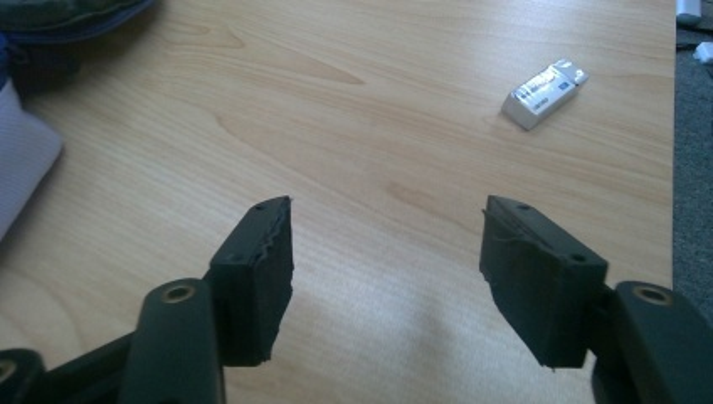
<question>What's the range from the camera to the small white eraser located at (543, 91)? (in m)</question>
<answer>0.173 m</answer>
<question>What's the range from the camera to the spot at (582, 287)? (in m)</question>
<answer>0.069 m</answer>
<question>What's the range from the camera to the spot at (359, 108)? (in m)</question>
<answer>0.182 m</answer>
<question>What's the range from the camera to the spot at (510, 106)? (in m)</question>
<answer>0.176 m</answer>
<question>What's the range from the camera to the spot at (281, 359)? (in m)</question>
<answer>0.127 m</answer>
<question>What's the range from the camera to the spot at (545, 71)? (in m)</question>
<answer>0.180 m</answer>
